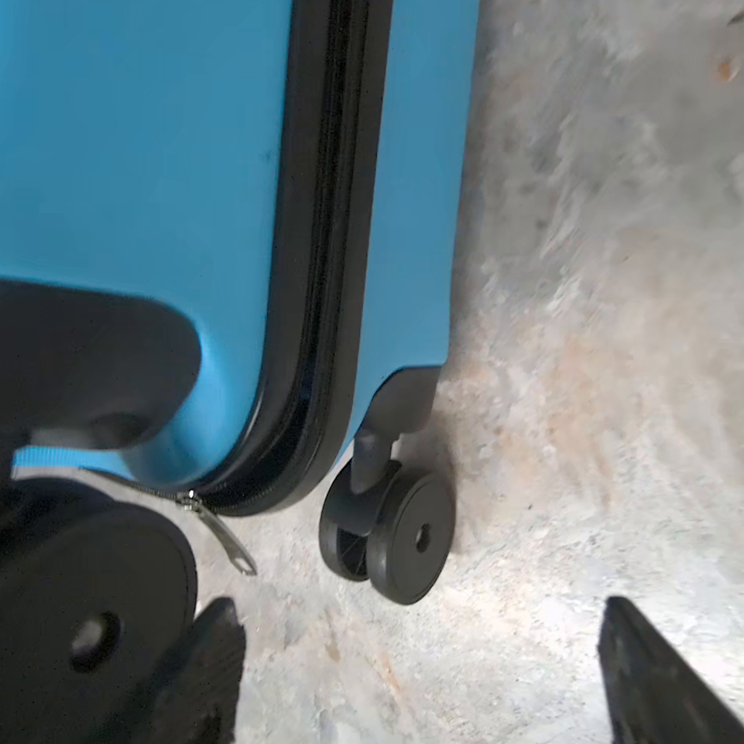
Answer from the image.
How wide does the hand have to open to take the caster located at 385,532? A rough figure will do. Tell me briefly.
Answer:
Probably around 0.07 meters.
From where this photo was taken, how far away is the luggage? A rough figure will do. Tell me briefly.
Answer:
0.11 meters, roughly.
